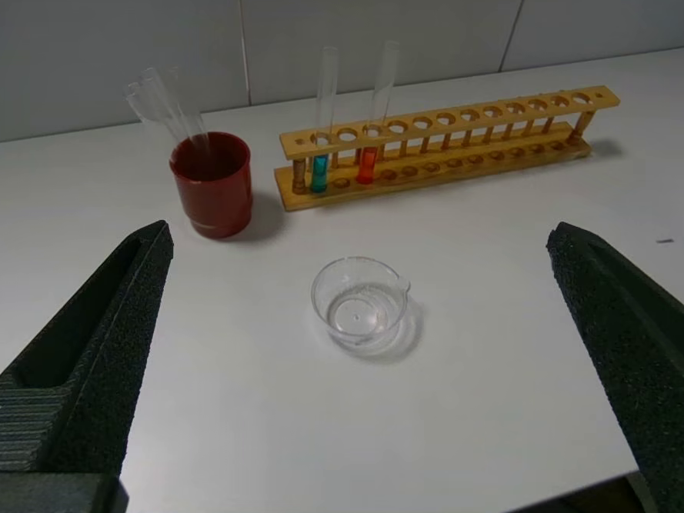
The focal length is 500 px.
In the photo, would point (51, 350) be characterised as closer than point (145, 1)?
Yes

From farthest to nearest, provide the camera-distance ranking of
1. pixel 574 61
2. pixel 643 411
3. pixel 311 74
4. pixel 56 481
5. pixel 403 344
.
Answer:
pixel 574 61 → pixel 311 74 → pixel 403 344 → pixel 643 411 → pixel 56 481

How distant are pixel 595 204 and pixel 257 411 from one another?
45.3 centimetres

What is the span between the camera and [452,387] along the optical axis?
44.3cm

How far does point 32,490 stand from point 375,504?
0.364 metres

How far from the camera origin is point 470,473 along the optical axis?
0.398 metres

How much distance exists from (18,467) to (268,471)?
359 millimetres

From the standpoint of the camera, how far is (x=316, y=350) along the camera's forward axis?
18.10 inches

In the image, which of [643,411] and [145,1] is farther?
[145,1]

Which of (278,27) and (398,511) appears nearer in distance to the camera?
(398,511)

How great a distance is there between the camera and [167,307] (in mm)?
480

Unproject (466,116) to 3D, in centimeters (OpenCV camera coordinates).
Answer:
(13.8, -15.7, 55.8)

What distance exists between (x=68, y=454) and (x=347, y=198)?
1.690ft

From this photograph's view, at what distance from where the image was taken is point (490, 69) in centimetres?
78.4

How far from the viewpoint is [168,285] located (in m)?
0.494

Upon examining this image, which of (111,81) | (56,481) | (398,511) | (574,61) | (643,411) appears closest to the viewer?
(56,481)

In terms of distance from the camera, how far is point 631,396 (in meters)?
0.092

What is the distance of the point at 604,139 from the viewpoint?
0.669 meters

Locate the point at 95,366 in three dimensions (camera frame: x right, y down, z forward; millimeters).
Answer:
(-40, 18, 80)

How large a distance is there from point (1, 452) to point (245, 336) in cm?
40.6

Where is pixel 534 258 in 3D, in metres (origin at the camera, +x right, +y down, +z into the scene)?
(0.204, 0.001, 0.538)

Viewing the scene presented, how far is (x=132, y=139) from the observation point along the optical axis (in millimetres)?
626

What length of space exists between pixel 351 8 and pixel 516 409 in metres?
0.518
